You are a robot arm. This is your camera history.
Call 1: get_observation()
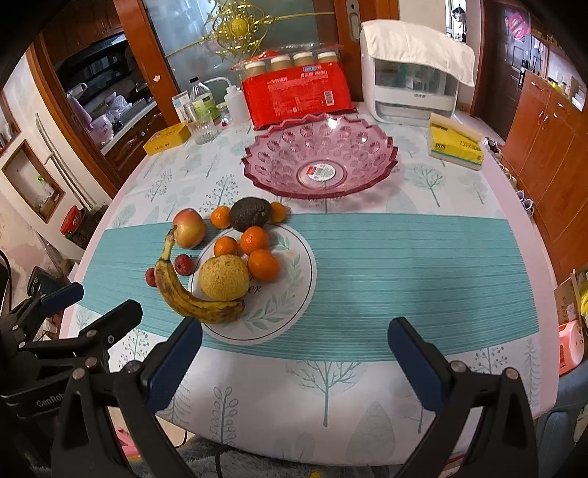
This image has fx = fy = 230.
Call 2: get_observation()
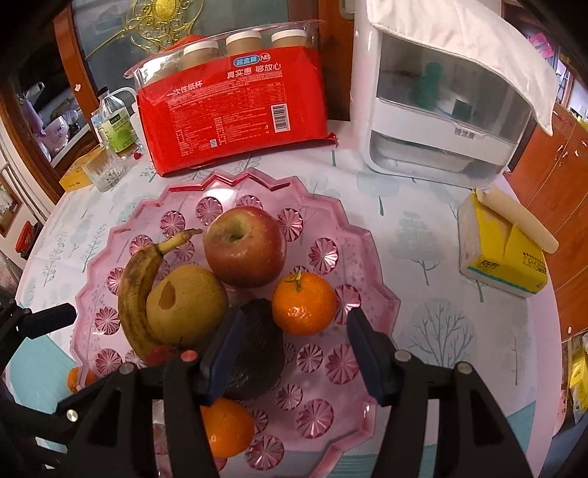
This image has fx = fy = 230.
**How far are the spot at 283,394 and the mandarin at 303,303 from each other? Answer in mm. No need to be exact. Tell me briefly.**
It comes to 75 mm.

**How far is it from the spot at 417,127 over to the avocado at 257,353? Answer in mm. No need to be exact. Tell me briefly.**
approx 269 mm

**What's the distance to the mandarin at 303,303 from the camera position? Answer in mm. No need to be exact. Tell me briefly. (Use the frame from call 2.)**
139 mm, roughly.

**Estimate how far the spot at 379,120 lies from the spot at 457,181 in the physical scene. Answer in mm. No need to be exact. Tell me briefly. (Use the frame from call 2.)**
Just about 173 mm.

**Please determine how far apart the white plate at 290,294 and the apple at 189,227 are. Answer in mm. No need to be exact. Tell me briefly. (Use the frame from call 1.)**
193 mm

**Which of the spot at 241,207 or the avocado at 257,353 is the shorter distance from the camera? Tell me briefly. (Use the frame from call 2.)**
The avocado at 257,353 sits closer.

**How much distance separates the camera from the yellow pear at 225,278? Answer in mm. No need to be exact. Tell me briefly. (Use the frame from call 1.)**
Estimated at 260 mm.

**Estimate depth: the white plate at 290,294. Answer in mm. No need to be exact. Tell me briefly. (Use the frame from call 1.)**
About 303 mm.

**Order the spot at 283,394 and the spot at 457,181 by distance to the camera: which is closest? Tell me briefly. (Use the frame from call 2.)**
The spot at 283,394 is in front.

